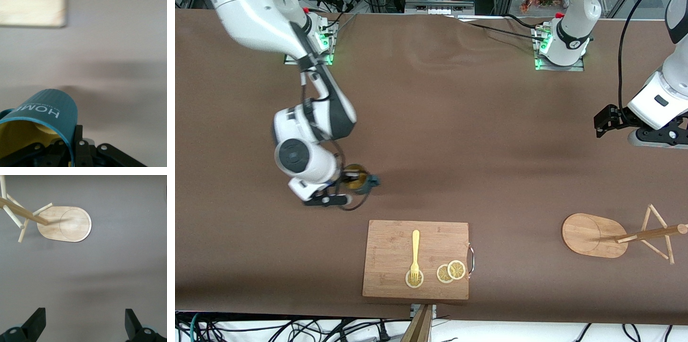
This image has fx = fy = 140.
> For the fingertips to meet the rack near (15, 207), what sideways, vertical and forward/back shift is required?
Left 184 mm, up 177 mm, forward 179 mm.
